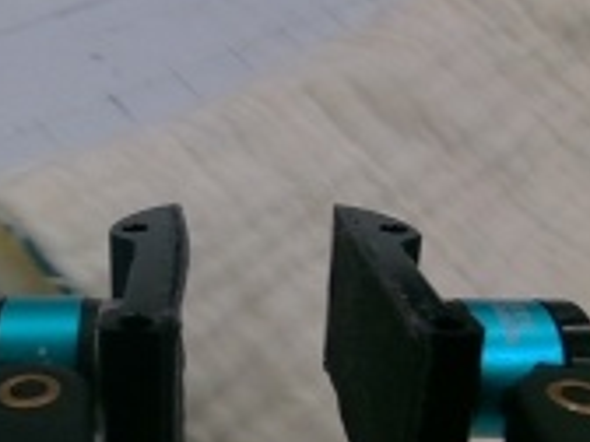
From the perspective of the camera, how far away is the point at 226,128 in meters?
0.183

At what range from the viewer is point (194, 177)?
0.169 metres

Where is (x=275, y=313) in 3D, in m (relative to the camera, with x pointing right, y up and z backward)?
(-0.004, -0.019, -0.153)

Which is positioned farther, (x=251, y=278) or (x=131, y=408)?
(x=251, y=278)

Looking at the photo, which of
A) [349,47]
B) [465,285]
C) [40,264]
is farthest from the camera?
[349,47]

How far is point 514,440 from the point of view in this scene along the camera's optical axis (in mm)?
75

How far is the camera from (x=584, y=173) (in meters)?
0.213

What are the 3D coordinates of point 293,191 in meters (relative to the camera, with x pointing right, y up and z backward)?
(-0.001, 0.007, -0.176)

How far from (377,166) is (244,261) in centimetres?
4.8

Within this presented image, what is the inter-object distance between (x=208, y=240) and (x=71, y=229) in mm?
34

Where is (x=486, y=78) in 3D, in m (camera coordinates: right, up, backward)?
(0.053, 0.041, -0.228)

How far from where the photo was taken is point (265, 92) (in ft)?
0.643

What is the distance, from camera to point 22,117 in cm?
16.6

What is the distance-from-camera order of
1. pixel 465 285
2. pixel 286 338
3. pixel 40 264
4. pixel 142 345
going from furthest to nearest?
pixel 465 285 > pixel 286 338 > pixel 40 264 > pixel 142 345

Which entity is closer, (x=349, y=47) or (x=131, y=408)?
(x=131, y=408)

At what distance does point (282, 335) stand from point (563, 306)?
0.072m

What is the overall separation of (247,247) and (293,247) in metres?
0.010

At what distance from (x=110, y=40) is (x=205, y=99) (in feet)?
0.100

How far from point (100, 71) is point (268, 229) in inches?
2.33

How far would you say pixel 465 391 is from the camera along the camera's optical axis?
0.077 m

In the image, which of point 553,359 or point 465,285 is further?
point 465,285

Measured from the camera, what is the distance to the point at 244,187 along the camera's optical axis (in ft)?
0.565

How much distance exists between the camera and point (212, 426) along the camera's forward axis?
132 mm
